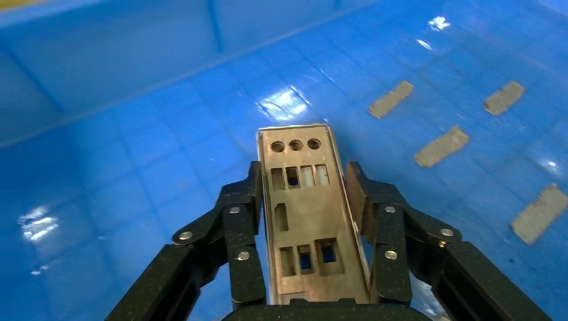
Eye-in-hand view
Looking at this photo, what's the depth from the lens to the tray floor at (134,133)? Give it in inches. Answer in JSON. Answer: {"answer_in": 8.5}
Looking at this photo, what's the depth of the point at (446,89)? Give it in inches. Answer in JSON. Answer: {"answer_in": 9.5}
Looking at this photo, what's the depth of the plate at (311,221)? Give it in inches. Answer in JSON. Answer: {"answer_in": 6.0}
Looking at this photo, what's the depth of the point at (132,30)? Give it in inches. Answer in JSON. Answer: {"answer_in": 7.9}
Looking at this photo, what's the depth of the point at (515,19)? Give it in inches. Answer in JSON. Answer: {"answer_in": 11.6}
